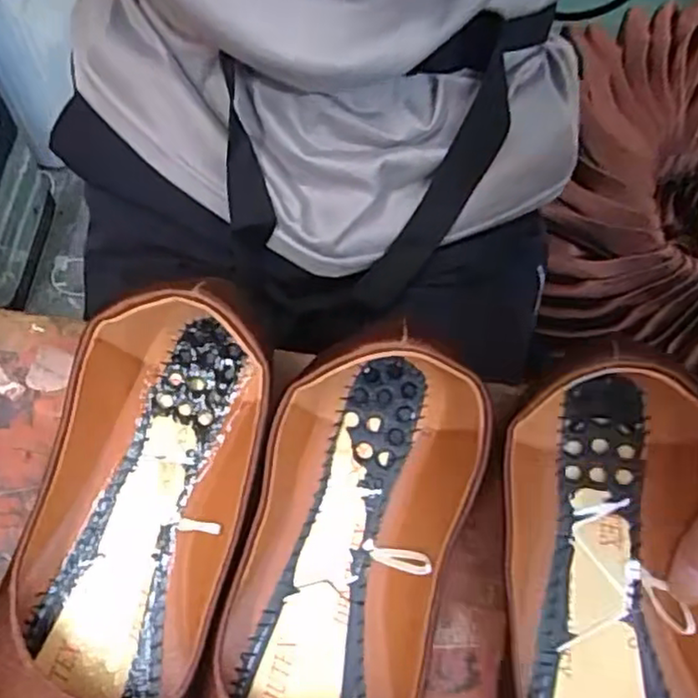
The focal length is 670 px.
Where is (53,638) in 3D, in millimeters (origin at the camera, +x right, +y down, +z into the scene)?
(-127, 124, 261)

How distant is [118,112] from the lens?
41.5 centimetres

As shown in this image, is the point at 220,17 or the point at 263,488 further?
the point at 220,17

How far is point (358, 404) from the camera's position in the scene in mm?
309

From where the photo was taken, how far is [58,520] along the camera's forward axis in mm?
274

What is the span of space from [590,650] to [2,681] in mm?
240

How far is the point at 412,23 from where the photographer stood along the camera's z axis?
14.15 inches

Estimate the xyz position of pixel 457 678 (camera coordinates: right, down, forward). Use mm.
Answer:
(47, 146, 281)

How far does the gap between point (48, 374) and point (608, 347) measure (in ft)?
0.808

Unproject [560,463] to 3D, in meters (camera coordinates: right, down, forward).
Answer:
(0.094, 0.054, 0.304)

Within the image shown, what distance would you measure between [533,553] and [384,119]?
0.256m

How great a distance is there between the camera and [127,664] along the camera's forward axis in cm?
26.2

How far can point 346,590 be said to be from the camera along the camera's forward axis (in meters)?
0.280

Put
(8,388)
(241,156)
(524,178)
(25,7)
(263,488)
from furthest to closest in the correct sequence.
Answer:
(25,7) → (524,178) → (241,156) → (8,388) → (263,488)

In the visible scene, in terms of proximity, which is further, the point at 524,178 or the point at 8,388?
the point at 524,178

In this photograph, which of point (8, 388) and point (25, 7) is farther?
point (25, 7)

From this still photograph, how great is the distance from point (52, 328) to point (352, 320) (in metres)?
0.231

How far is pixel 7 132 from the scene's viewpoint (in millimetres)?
940

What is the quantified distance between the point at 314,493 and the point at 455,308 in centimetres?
21.7

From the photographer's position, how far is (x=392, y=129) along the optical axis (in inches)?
16.07

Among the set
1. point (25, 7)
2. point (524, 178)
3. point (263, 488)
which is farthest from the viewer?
point (25, 7)

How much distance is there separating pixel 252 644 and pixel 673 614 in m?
0.173

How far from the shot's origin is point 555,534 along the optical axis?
294 millimetres
